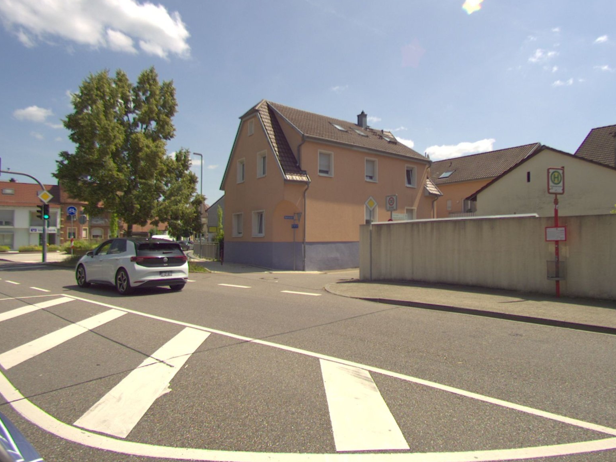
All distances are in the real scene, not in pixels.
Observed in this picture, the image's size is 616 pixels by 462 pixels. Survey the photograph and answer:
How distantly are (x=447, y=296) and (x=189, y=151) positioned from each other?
64.5 feet

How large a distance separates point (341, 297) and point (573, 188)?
41.0ft

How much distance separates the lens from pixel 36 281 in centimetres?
1540

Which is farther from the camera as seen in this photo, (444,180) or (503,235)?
(444,180)

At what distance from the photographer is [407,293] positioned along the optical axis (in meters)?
10.7

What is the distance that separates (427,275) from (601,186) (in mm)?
9491

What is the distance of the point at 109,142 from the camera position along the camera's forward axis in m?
20.5

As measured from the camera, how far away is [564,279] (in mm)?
9419

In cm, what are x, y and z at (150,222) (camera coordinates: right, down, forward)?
(-875, -49, 2247)

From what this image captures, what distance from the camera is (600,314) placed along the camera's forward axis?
7632mm

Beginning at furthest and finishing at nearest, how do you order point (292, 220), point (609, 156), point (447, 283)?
1. point (609, 156)
2. point (292, 220)
3. point (447, 283)

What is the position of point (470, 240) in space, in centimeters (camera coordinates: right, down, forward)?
(467, 27, 1136)

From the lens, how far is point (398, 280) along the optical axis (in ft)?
43.8

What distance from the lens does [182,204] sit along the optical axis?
22.4 meters

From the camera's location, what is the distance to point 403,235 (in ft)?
43.4

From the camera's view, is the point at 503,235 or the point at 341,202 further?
the point at 341,202

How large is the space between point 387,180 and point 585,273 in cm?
1662

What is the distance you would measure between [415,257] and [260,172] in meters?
12.6

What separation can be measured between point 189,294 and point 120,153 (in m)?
15.7

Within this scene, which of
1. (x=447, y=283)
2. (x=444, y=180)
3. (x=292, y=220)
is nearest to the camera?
(x=447, y=283)

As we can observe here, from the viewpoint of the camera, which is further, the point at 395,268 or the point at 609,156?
the point at 609,156

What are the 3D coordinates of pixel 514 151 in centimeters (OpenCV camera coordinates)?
(1973, -742, 3745)

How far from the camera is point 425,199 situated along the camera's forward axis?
27277 millimetres
